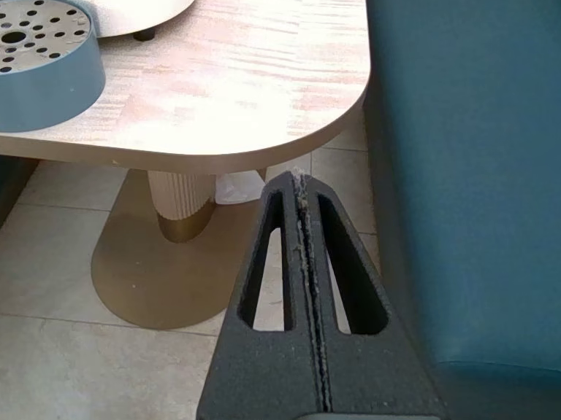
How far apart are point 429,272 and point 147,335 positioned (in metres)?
0.63

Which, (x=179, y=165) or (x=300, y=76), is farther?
(x=300, y=76)

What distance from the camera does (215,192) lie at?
1.23m

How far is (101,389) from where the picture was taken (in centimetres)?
92.5

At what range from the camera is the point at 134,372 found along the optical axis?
0.95 meters

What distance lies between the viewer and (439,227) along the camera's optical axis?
70.2 centimetres

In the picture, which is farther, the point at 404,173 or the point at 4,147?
the point at 404,173

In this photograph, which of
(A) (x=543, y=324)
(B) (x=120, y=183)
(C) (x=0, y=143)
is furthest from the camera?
(B) (x=120, y=183)

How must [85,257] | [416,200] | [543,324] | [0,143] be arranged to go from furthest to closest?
[85,257] → [416,200] → [543,324] → [0,143]

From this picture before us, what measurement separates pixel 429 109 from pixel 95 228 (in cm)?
84.2

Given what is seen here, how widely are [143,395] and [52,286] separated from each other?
35.2 cm

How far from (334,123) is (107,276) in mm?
892

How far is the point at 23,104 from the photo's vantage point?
0.32 m

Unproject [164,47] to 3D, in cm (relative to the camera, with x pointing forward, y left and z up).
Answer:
(43.5, 10.9, 15.3)

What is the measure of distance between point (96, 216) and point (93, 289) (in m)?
0.22

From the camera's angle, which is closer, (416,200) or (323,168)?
(416,200)

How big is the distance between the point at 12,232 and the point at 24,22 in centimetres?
96.6

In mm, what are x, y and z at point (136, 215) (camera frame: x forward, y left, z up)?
(1232, 384, -14)

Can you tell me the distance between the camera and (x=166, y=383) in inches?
37.12

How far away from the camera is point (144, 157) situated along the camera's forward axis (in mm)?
338

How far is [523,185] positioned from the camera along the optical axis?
2.491 ft

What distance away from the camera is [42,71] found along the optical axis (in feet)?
1.04

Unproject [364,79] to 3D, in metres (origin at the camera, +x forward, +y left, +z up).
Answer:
(0.404, -0.070, 0.111)
